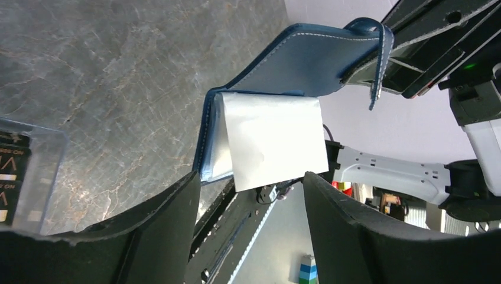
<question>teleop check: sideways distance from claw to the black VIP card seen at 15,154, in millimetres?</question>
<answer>185 mm to the left</answer>
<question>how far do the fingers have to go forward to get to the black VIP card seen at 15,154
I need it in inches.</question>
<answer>1.5 in</answer>
